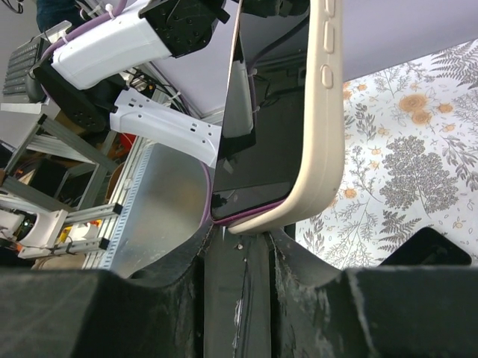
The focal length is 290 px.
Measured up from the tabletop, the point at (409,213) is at 0 cm.
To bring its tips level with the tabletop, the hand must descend 35 cm.
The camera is 46 cm above the tabletop.
